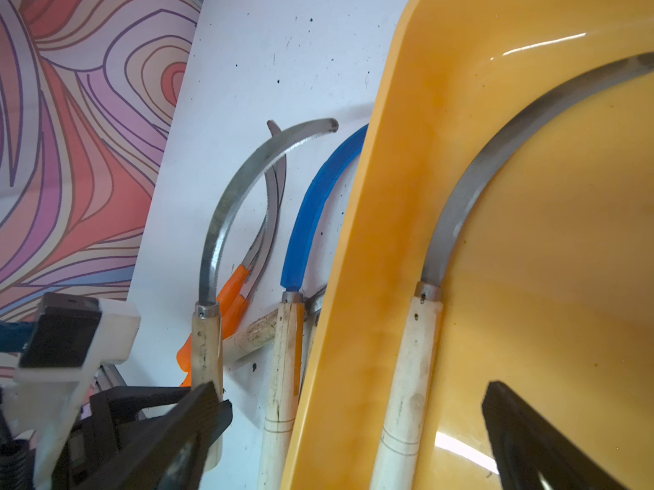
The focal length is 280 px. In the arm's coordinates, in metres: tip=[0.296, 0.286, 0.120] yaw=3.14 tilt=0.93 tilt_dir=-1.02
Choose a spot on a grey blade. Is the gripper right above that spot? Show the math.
Grey blade: at (619, 72)
Going straight down, the gripper lands at: (451, 366)
Gap right in the image: about 0.104 m
Gap up in the image: about 0.140 m
Image right, in the arm's axes = (cos(yaw), sin(yaw)) = (cos(3.14), sin(3.14)) = (-1.000, 0.002)
Image up, in the arm's axes = (-sin(yaw), cos(yaw)) = (-0.002, -1.000)
Move = gap right * image right + gap up * image up = 0.104 * (-1.000, 0.002) + 0.140 * (-0.002, -1.000) = (-0.104, -0.140) m
Target = tip + move = (0.296, 0.286) + (-0.104, -0.140) = (0.192, 0.146) m
Distance to move = sqrt((-0.104)^2 + (-0.140)^2) = 0.174 m
Lined up (within 0.02 m)? 0.174 >= 0.02, so no
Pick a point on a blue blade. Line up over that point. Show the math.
Blue blade: at (345, 153)
Going straight down, the gripper lands at: (451, 366)
Gap right in the image: about -0.072 m
Gap up in the image: about 0.157 m
Image right, in the arm's axes = (cos(yaw), sin(yaw)) = (cos(3.14), sin(3.14)) = (-1.000, 0.002)
Image up, in the arm's axes = (-sin(yaw), cos(yaw)) = (-0.002, -1.000)
Move = gap right * image right + gap up * image up = -0.072 * (-1.000, 0.002) + 0.157 * (-0.002, -1.000) = (0.072, -0.157) m
Target = tip + move = (0.296, 0.286) + (0.072, -0.157) = (0.368, 0.129) m
Distance to move = sqrt(0.072^2 + (-0.157)^2) = 0.173 m
Already lined up (within 0.02 m)? 0.173 >= 0.02, so no
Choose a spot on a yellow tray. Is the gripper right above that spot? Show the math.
Yellow tray: at (605, 286)
Going straight down, the gripper lands at: (451, 366)
Gap right in the image: about 0.081 m
Gap up in the image: about 0.040 m
Image right, in the arm's axes = (cos(yaw), sin(yaw)) = (cos(3.14), sin(3.14)) = (-1.000, 0.002)
Image up, in the arm's axes = (-sin(yaw), cos(yaw)) = (-0.002, -1.000)
Move = gap right * image right + gap up * image up = 0.081 * (-1.000, 0.002) + 0.040 * (-0.002, -1.000) = (-0.081, -0.040) m
Target = tip + move = (0.296, 0.286) + (-0.081, -0.040) = (0.215, 0.246) m
Distance to move = sqrt((-0.081)^2 + (-0.040)^2) = 0.090 m
Lined up (within 0.02 m)? 0.090 >= 0.02, so no
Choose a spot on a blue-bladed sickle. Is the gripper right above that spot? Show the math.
Blue-bladed sickle: at (286, 359)
Going straight down, the gripper lands at: (451, 366)
Gap right in the image: about -0.114 m
Gap up in the image: about -0.002 m
Image right, in the arm's axes = (cos(yaw), sin(yaw)) = (cos(3.14), sin(3.14)) = (-1.000, 0.002)
Image up, in the arm's axes = (-sin(yaw), cos(yaw)) = (-0.002, -1.000)
Move = gap right * image right + gap up * image up = -0.114 * (-1.000, 0.002) + (-0.002) * (-0.002, -1.000) = (0.114, 0.002) m
Target = tip + move = (0.296, 0.286) + (0.114, 0.002) = (0.410, 0.288) m
Distance to move = sqrt(0.114^2 + 0.002^2) = 0.114 m
Lined up (within 0.02 m)? 0.114 >= 0.02, so no
